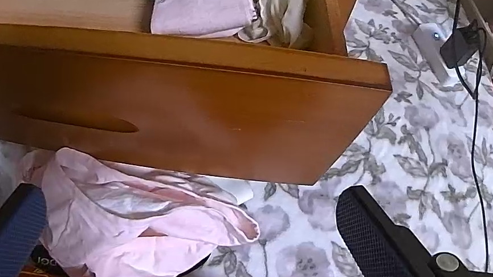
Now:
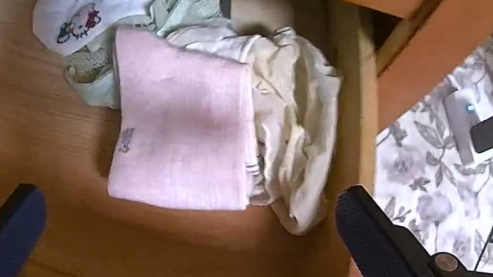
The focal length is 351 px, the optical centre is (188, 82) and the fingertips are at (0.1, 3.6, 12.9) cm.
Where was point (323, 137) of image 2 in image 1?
out of view
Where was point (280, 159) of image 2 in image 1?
[269, 1]
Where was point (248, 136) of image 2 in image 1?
out of view
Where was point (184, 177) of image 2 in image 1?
[206, 7]
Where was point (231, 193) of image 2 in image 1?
[239, 12]
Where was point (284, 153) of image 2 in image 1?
out of view
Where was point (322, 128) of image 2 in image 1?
out of view
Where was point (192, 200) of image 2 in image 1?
[213, 20]
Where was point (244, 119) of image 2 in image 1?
out of view
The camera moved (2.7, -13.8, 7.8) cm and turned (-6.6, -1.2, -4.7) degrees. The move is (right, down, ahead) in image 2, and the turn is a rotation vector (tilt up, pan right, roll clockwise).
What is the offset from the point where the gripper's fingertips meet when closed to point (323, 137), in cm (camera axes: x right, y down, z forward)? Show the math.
Match in image 1: out of view, so can't triangulate
Depth ≈ 18.7 cm
Right of the camera ≈ 7.7 cm
Down from the camera ≈ 3.1 cm
Offset = (right, down, depth) − fingertips = (7.7, 3.1, 18.7) − (0.1, 3.6, 12.9) = (7.6, -0.5, 5.8) cm
Between the fingers? no
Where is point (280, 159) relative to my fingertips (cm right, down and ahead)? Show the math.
Match in image 1: (269, 1)
Lens distortion: small
Corrected for the turn = (269, 1) rotated by (6.6, 1.2, 4.7) degrees = (288, -36)
Disparity in y = -36 − 159 = -195 px
Pixels from centre = -36 − 82 = -118 px
Depth = (focal length × move down − pixels from centre × move ahead) ÷ disparity = (351 × (-13.8) − (-118) × 7.8) ÷ (-195) = (-4843.8 − (-920.4)) ÷ (-195) = -3923.4 ÷ (-195) = 20.1 cm
Right of the camera ≈ 5.5 cm
Down from the camera ≈ 4.6 cm
Offset = (right, down, depth) − fingertips = (5.5, 4.6, 20.1) − (0.1, 3.6, 12.9) = (5.4, 1.0, 7.2) cm
Between the fingers? no
